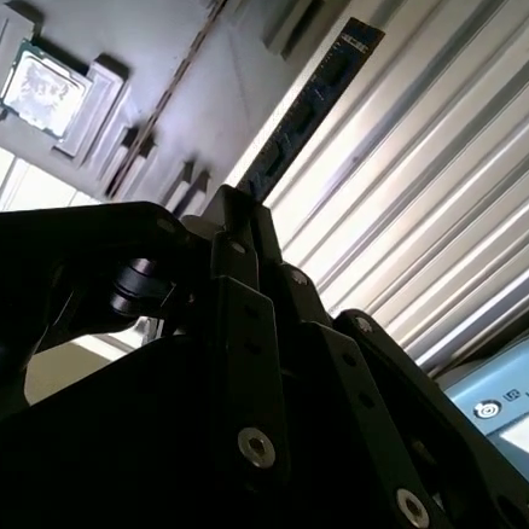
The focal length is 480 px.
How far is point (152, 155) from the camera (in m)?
0.26
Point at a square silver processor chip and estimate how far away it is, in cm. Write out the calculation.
Position in the image: (44, 93)
Endpoints: (10, 72), (77, 111)
Span in the image = √((77 − 10)² + (111 − 72)²) = 78 px
True span ≈ 3.6 cm
Distance from the camera = focal length × true span / span in the image = 480 × 3.6 / 78 = 22.2 cm
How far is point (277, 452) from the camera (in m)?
0.06
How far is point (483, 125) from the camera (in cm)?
25.5
